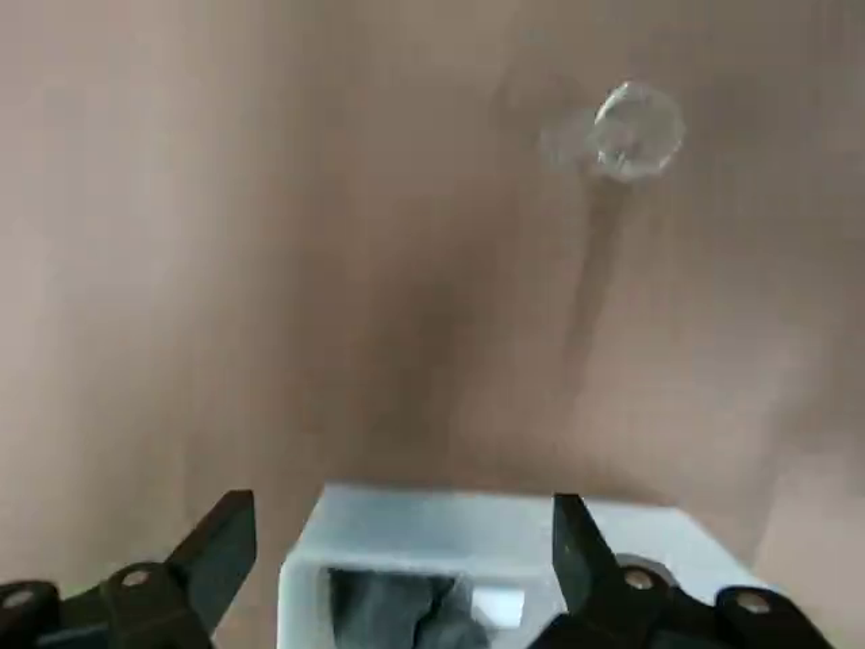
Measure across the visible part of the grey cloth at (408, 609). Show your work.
True size ~ 11.7 cm
Edges: (331, 609), (469, 609)
Size in the image = 469 - 331 = 138 px
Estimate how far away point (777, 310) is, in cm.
37.6
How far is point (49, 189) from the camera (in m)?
0.34
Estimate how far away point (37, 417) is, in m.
0.39
